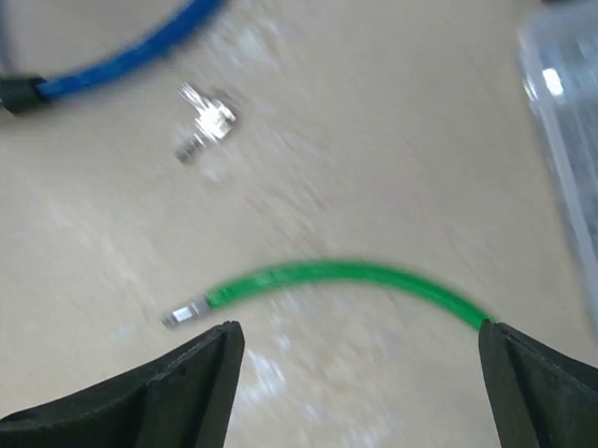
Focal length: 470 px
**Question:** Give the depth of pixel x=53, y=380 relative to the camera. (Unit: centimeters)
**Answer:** 33.7

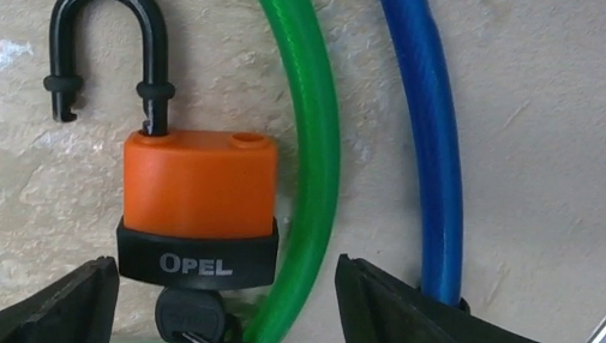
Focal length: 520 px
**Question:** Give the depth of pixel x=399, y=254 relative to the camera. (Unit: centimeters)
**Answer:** 18.4

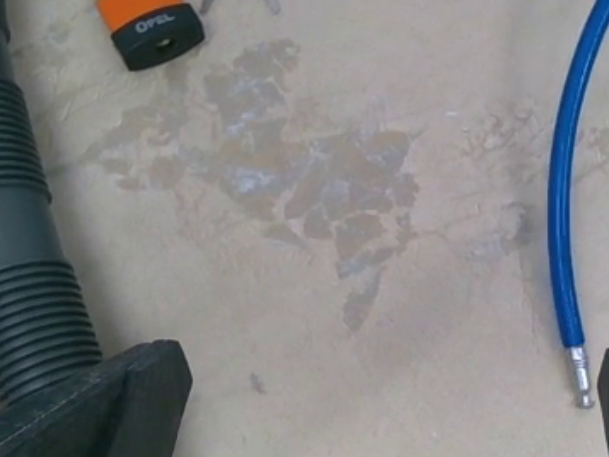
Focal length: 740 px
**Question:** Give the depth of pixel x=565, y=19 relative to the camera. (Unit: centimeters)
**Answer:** 44.4

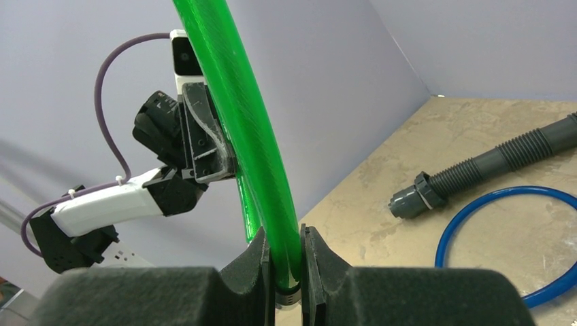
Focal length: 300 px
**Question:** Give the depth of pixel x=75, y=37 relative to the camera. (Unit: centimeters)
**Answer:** 70.7

